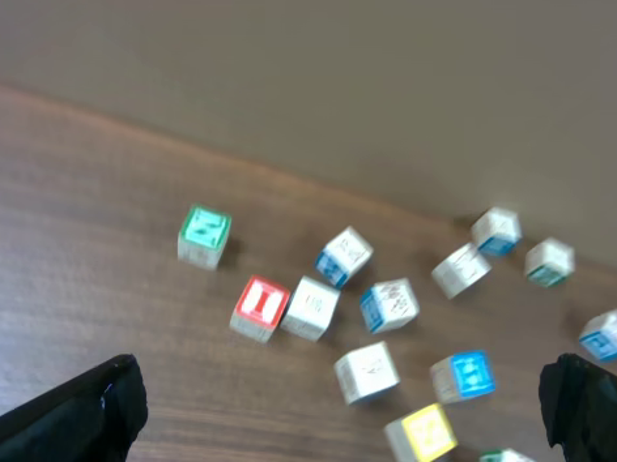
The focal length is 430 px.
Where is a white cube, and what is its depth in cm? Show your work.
Location: (365, 369)
Opposite edges: (339, 382), (392, 364)
Span in the image = √((392 - 339)² + (382 - 364)²) = 56 px
True span ≈ 4.1 cm
Depth = focal length × true span / span in the image = 430 × 4.1 / 56 = 31.5 cm
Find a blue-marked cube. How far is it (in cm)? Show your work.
Location: (460, 372)
Opposite edges: (433, 384), (490, 369)
Span in the image = √((490 - 433)² + (384 - 369)²) = 59 px
True span ≈ 4.5 cm
Depth = focal length × true span / span in the image = 430 × 4.5 / 59 = 32.8 cm
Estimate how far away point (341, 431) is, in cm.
29.2
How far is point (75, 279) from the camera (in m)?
0.286
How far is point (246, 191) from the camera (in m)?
0.371
